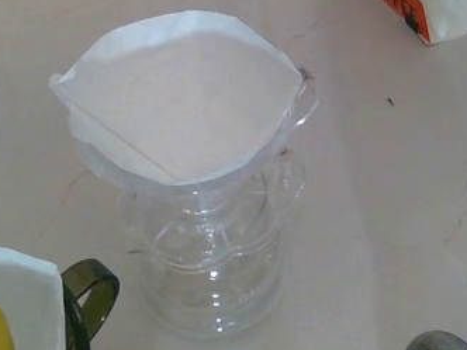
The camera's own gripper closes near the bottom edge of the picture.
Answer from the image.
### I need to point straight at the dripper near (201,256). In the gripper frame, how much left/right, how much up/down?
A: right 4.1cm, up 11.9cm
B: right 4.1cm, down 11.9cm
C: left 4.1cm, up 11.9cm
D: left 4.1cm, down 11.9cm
D

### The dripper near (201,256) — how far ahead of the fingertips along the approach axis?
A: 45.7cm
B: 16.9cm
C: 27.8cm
B

